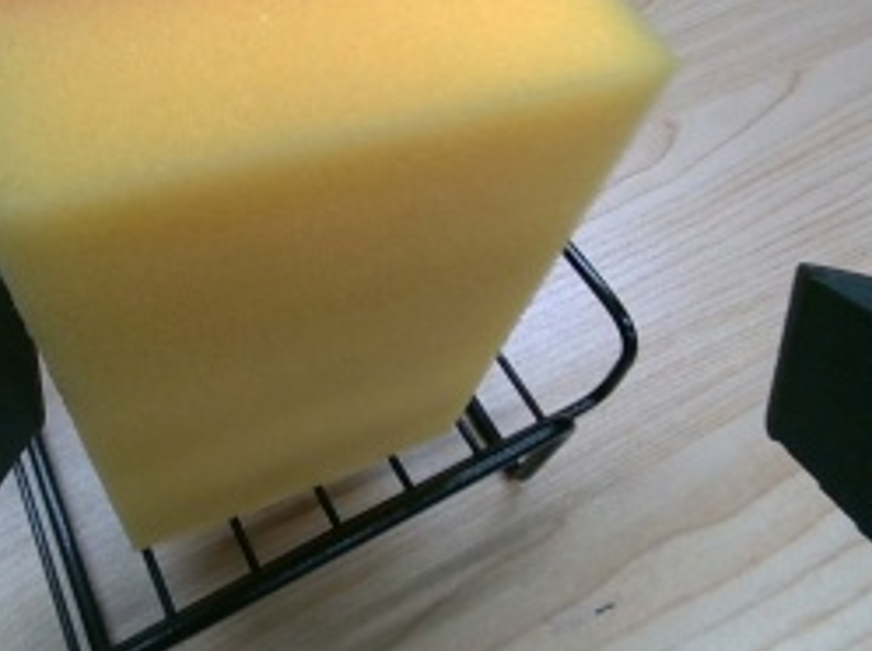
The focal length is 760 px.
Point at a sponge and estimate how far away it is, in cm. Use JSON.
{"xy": [295, 113], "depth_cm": 6.9}
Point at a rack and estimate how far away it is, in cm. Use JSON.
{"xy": [499, 456], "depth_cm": 15.1}
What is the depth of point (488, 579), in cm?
18.1
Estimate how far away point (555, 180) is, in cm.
8.6
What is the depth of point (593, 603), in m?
0.180
